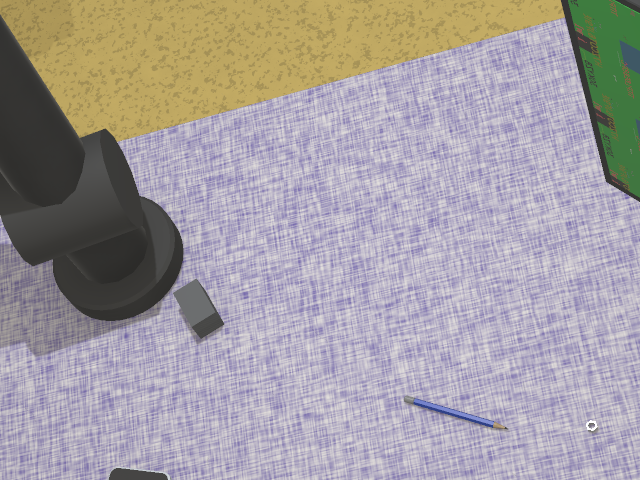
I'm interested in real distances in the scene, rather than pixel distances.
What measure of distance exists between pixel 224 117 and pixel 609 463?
615 mm

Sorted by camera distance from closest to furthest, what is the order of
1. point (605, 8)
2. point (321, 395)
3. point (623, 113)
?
1. point (605, 8)
2. point (623, 113)
3. point (321, 395)

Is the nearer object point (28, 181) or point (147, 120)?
point (28, 181)

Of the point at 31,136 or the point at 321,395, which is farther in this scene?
the point at 321,395

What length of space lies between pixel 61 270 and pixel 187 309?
0.162 meters

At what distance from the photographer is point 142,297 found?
5.679 feet

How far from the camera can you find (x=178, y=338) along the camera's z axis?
1728mm

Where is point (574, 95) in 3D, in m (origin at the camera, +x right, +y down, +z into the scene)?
(0.274, -0.156, 1.736)

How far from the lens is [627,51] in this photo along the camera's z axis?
1282mm

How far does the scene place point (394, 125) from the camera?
1.783 m

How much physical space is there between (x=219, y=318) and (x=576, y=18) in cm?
57.7

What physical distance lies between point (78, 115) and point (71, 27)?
22.1cm

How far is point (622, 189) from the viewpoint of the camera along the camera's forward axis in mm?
1525

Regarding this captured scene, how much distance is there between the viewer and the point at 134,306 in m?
1.737

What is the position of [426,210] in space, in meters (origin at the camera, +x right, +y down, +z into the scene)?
(0.114, -0.031, 1.719)

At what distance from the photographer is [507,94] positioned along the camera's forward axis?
5.777 feet

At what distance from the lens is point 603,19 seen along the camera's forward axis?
49.91 inches

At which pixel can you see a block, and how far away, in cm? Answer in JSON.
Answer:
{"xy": [198, 308], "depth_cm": 170.4}
